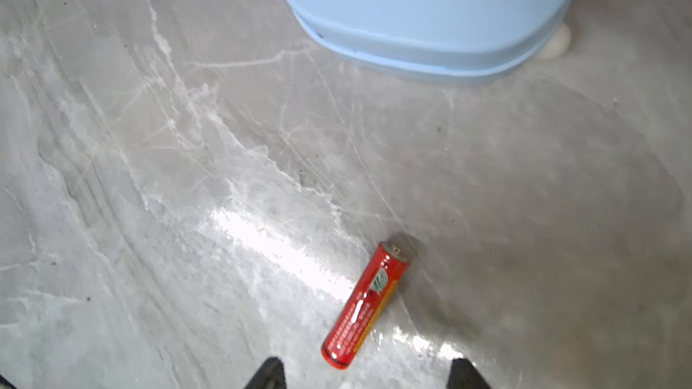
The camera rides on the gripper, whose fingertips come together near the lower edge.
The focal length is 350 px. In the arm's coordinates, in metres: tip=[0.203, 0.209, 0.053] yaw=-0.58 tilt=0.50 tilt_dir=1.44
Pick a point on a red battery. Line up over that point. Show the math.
Red battery: at (388, 263)
Where the gripper would land: (392, 312)
Error right in the picture ≈ -0.001 m
Error up in the picture ≈ 0.021 m
Picture right, in the arm's axes = (cos(yaw), sin(yaw)) = (cos(-0.58), sin(-0.58)) = (0.836, -0.548)
Picture up, in the arm's axes = (-sin(yaw), cos(yaw)) = (0.548, 0.836)
Move = error right × picture right + error up × picture up = -0.001 × (0.836, -0.548) + 0.021 × (0.548, 0.836) = (0.011, 0.018) m
Goal = tip + move = (0.203, 0.209) + (0.011, 0.018) = (0.214, 0.227) m
Distance to move = √(0.011² + 0.018²) = 0.021 m
Lined up already (within 0.02 m)? 0.021 ≥ 0.02, so no
